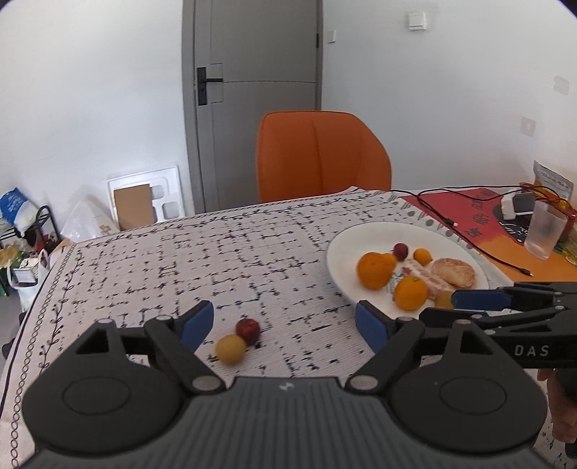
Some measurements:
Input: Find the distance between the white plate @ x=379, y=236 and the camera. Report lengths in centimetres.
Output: 36.4 cm
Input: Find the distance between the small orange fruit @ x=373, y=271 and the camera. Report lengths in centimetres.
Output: 28.6 cm
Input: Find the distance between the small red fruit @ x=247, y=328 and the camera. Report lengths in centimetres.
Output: 23.6 cm
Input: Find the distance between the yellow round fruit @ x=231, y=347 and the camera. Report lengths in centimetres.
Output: 21.6 cm
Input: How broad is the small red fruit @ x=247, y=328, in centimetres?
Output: 2.5 cm
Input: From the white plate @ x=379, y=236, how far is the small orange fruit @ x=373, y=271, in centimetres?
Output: 9.4 cm
